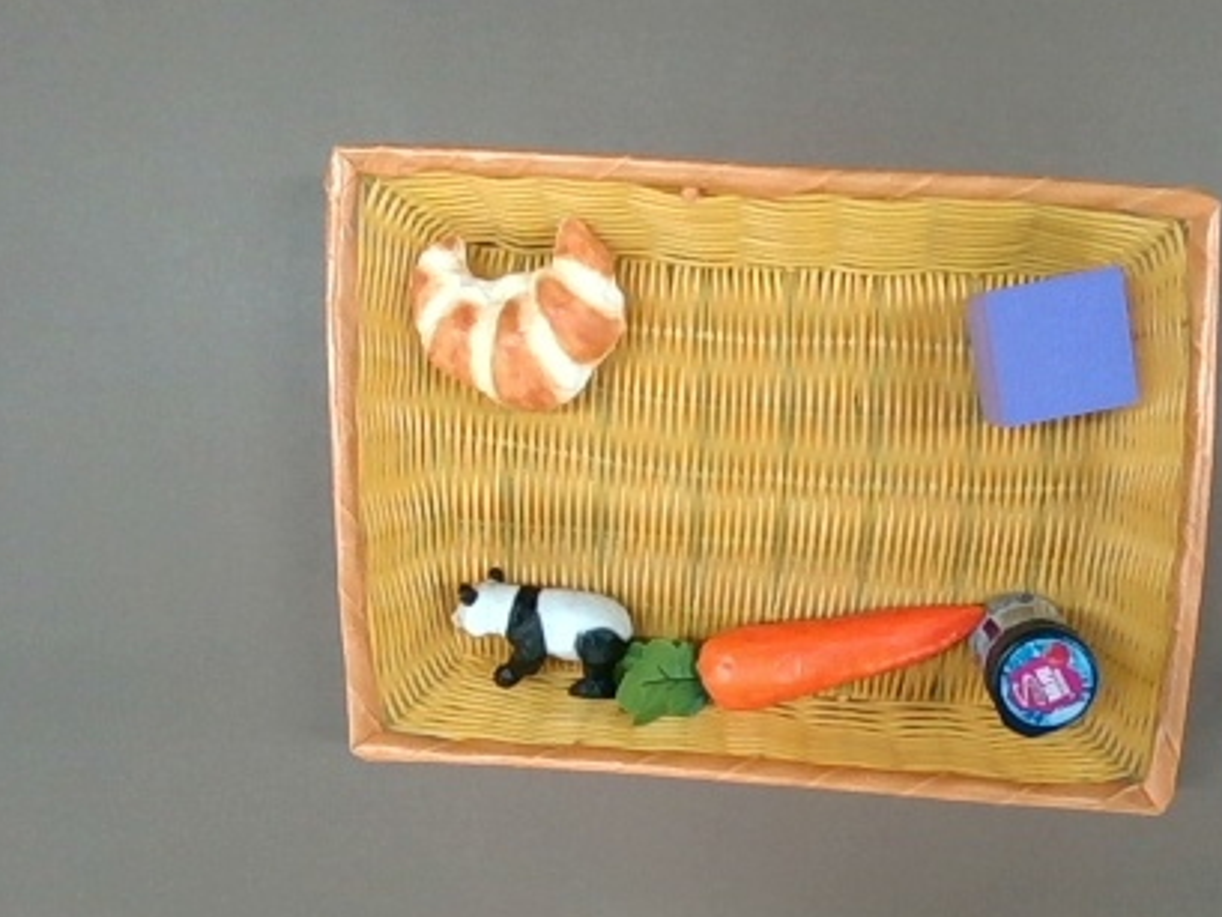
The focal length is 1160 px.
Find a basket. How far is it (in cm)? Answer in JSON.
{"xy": [784, 452], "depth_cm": 58.1}
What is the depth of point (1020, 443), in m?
0.574
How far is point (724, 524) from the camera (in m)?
0.589
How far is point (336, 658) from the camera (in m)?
0.613
